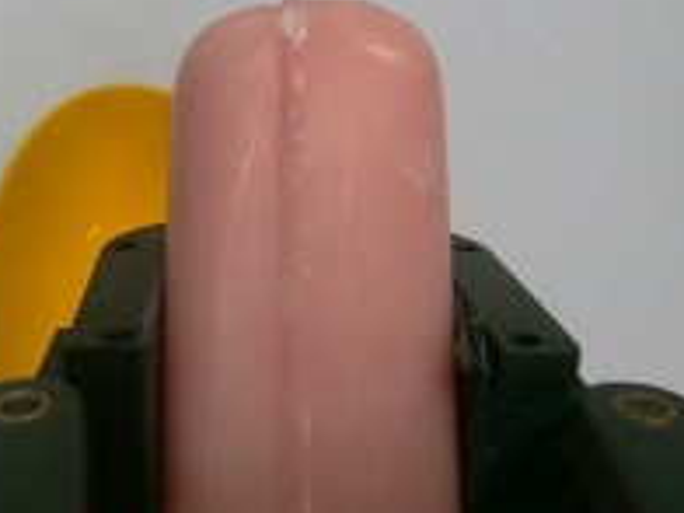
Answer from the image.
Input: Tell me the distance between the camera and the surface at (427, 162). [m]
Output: roughly 0.092m
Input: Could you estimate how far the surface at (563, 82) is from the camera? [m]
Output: roughly 0.233m
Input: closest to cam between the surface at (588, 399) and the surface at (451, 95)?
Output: the surface at (588, 399)
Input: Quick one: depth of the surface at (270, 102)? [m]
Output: roughly 0.088m
